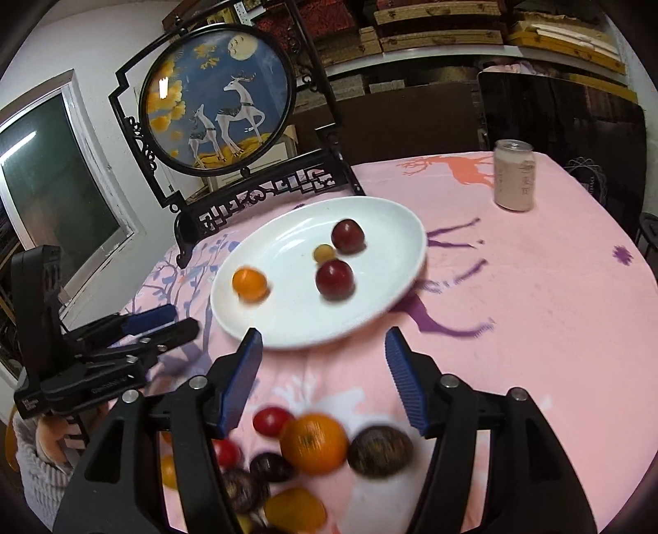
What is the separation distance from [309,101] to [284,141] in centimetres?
24.2

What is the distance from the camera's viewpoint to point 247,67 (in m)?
0.32

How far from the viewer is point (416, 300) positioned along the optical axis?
22.7 centimetres

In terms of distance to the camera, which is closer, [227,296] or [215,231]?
[227,296]

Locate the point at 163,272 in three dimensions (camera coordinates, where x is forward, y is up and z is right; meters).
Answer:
(0.470, -0.009, -0.352)

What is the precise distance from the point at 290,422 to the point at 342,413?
0.143 feet

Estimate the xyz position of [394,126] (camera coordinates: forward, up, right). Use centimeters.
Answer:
(93.1, 60.6, 29.5)

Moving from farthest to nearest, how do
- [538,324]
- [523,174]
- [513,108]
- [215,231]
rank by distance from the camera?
1. [513,108]
2. [215,231]
3. [523,174]
4. [538,324]

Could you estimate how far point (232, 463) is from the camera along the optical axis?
0.460ft

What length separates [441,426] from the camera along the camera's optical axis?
0.06 m

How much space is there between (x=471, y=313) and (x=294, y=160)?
15.37 inches

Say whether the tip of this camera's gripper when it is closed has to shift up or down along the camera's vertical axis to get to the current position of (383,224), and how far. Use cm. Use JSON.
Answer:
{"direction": "up", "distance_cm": 9.2}

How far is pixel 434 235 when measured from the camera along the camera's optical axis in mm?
286

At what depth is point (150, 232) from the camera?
3.707 ft

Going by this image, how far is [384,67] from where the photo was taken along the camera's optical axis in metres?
0.84

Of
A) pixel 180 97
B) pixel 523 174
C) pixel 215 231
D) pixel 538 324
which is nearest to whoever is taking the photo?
pixel 538 324

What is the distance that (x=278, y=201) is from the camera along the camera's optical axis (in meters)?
0.52

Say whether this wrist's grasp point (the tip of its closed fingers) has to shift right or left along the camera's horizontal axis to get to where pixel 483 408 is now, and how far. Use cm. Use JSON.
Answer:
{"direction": "right", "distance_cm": 5.3}

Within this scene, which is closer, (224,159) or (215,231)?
(224,159)

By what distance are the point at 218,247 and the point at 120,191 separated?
1.07 m

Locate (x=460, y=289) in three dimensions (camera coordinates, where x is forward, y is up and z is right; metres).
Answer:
(0.216, -0.020, 0.128)

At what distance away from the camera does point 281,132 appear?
1.340ft

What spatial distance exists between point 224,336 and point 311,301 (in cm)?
11.3

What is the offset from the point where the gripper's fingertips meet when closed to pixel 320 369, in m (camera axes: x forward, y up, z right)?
(0.074, -0.050, -0.006)

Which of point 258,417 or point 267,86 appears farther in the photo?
point 267,86

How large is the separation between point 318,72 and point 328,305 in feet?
1.26

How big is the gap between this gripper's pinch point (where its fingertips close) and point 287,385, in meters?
0.10
